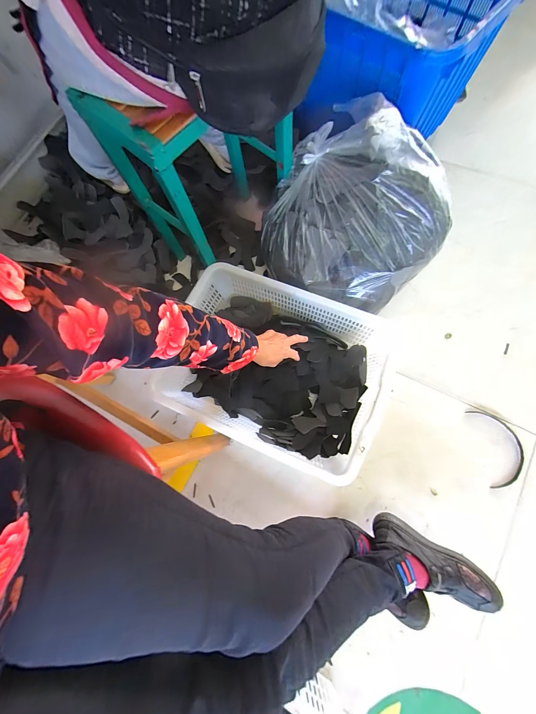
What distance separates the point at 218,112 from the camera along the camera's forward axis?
41.1 centimetres

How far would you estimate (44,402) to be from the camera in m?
0.376

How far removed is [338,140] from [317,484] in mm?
901

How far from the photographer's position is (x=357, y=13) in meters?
0.597

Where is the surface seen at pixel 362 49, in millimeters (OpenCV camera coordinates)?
(240, -779, 663)

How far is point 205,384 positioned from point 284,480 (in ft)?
1.122

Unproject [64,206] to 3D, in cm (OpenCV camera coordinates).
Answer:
(-68.2, -50.6, 87.7)

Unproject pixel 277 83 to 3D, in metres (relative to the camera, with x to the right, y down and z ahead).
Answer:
(0.014, -0.407, 0.389)

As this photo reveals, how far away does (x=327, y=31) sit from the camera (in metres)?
0.608

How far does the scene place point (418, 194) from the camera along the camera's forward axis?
58.7cm

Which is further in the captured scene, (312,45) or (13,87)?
(13,87)

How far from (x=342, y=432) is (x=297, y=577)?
0.391 meters

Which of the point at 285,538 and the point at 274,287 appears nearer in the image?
the point at 285,538

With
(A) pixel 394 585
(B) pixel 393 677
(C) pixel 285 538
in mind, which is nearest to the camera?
(C) pixel 285 538

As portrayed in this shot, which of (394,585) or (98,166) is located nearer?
(394,585)

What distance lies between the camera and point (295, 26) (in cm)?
34.9

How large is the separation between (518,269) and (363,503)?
0.855 m

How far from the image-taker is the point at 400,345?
0.675m

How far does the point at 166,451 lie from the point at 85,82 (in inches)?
24.78

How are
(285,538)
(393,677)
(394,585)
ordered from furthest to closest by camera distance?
1. (393,677)
2. (394,585)
3. (285,538)

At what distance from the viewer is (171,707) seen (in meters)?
0.258

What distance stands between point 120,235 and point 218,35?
663 mm

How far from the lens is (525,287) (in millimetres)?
801
